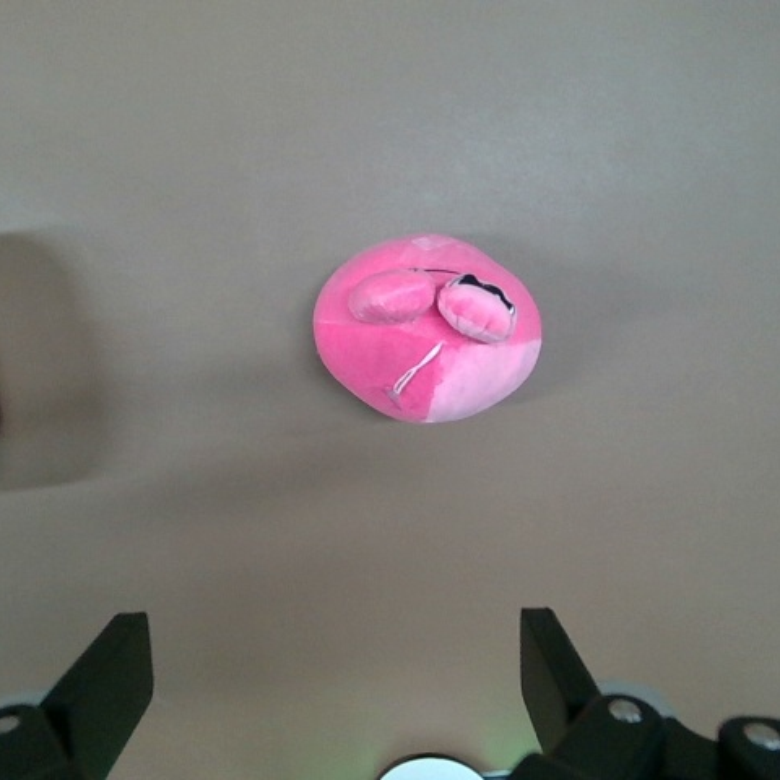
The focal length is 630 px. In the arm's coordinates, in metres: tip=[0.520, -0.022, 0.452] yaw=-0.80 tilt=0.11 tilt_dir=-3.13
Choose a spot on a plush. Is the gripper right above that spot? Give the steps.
Plush: pixel (426, 325)
Going straight down, the gripper lands at: (392, 386)
Error right in the image ~ 0.026 m
Error up in the image ~ 0.048 m
Image right, in the arm's axes = (cos(yaw), sin(yaw)) = (cos(-0.80), sin(-0.80)) = (0.697, -0.717)
Image up, in the arm's axes = (-sin(yaw), cos(yaw)) = (0.717, 0.697)
Move = error right * image right + error up * image up = 0.026 * (0.697, -0.717) + 0.048 * (0.717, 0.697) = (0.053, 0.015) m
Goal = tip + move = (0.520, -0.022) + (0.053, 0.015) = (0.573, -0.007) m
Distance to move = sqrt(0.053**2 + 0.015**2) = 0.055 m
Lined up (within 0.02 m)? 0.055 >= 0.02, so no
